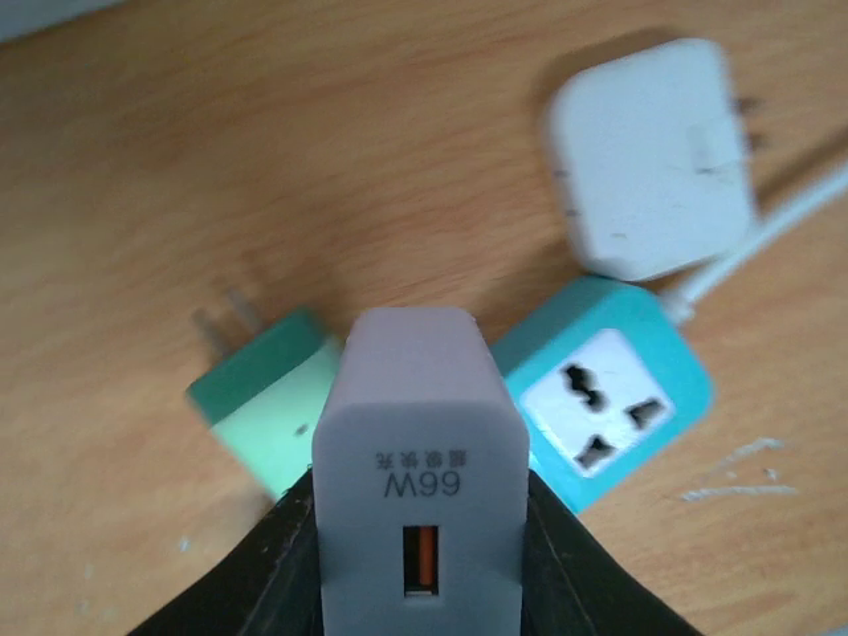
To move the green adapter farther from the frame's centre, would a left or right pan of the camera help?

Right.

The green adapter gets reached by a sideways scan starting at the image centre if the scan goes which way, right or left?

Left.

